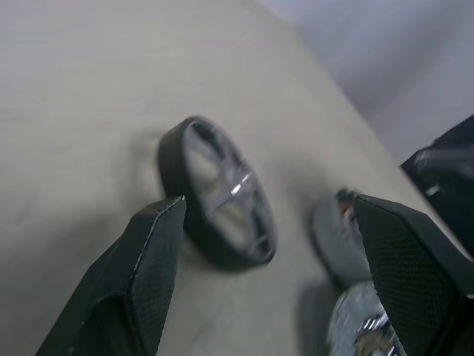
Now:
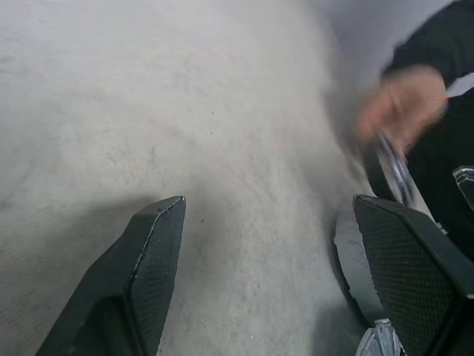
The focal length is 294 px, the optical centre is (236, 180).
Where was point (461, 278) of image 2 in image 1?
on the gripper
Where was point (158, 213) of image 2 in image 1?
on the gripper
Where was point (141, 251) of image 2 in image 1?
on the gripper
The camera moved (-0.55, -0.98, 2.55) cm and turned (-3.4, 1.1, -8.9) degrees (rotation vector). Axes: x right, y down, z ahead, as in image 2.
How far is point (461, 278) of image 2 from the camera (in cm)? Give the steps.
In image 1: it moves with the camera, so can't triangulate
Depth ≈ 5.6 cm
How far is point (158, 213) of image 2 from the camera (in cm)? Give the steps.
In image 1: it moves with the camera, so can't triangulate
Depth ≈ 7.6 cm
